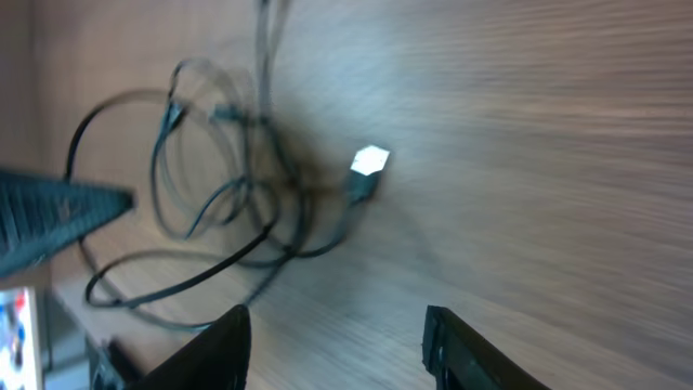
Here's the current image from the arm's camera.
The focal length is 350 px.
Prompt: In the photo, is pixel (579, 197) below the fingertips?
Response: No.

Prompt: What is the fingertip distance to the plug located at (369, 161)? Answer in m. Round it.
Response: 0.12 m in a straight line.

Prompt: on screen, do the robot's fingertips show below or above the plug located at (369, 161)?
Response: In the picture, the robot's fingertips are below the plug located at (369, 161).

